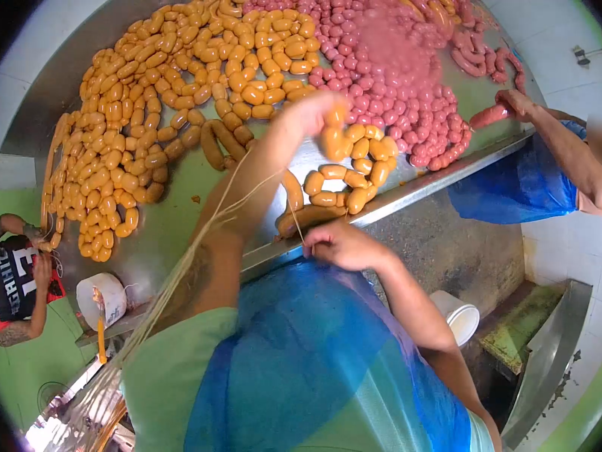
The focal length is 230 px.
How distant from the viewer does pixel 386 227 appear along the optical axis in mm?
1350

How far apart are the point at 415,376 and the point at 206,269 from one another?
10.32 inches

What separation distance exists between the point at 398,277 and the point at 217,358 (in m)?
0.292

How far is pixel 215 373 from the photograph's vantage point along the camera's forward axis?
136 millimetres

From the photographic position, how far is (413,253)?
139.4 cm

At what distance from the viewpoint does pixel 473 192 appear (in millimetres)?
870

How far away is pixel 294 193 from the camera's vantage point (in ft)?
1.694

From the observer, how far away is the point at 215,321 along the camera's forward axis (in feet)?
0.598

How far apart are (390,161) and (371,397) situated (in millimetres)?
482

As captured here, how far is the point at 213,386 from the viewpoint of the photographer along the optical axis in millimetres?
127

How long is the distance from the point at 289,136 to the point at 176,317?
31.1 centimetres

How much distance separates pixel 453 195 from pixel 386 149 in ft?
2.466

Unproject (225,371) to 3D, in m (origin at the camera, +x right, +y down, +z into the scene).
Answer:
(-0.058, 0.108, 0.142)

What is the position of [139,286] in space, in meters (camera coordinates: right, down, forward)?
(-0.461, 0.166, 0.519)

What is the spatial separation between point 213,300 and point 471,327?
1686 millimetres

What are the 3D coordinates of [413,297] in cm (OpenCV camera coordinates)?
(18.4, 11.8, 33.6)

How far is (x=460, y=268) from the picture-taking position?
144.0 cm

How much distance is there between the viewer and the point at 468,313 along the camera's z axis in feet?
3.791
